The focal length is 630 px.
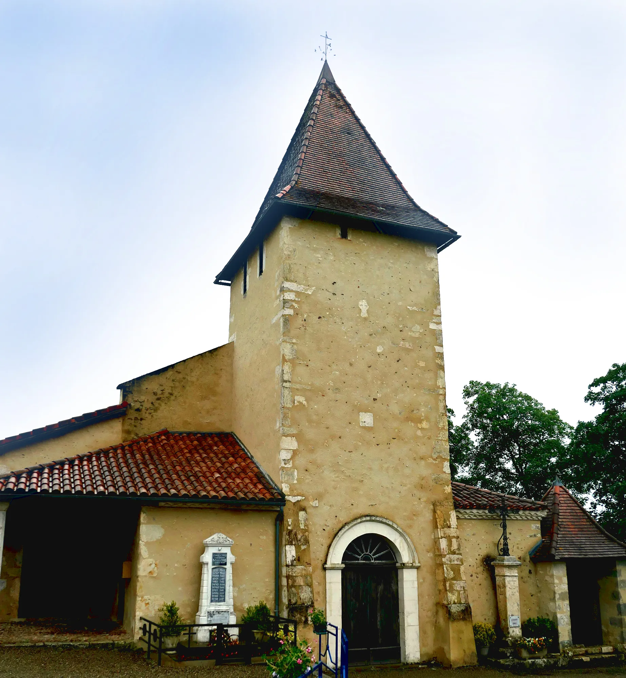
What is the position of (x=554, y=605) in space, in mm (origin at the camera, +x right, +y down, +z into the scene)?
(5145, 5672, 13422)

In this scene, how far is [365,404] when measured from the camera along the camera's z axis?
1322cm

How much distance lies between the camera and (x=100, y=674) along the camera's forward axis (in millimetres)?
8867

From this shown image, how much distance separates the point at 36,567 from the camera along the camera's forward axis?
14258 mm

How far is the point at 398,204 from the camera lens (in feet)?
50.5

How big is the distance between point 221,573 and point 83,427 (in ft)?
16.3

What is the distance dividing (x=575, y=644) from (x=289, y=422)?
28.0 feet

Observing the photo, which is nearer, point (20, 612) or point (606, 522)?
point (20, 612)

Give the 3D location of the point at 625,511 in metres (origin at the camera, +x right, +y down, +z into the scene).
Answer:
(10.31, 5.68, 20.80)

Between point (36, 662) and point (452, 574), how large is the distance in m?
7.52

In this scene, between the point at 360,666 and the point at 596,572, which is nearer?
the point at 360,666

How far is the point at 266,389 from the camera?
13.5 m

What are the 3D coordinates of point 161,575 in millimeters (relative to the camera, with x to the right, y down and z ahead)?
(-2660, 4157, 11094)

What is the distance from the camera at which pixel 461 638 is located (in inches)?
474

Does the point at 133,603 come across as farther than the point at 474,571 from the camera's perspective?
No

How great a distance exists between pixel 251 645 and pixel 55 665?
9.86 feet

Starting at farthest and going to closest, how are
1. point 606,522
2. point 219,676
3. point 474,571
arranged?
point 606,522, point 474,571, point 219,676

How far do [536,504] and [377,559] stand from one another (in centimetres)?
467

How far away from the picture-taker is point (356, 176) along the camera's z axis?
15.6 meters

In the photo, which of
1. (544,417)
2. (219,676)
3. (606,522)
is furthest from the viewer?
(544,417)

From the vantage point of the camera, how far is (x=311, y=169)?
49.7 ft

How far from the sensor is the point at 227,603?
36.7ft

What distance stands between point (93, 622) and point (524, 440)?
19.6 metres
